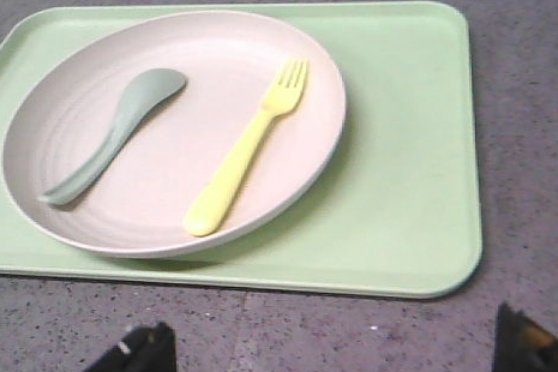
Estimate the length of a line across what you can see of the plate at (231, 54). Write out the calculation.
Physical span: about 21.9 cm
Edge pixels: (12, 200), (338, 70)
Span in the image = sqrt((338 - 12)^2 + (200 - 70)^2) = 351 px
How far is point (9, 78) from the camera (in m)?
0.48
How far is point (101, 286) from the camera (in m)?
0.35
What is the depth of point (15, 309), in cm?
34.4
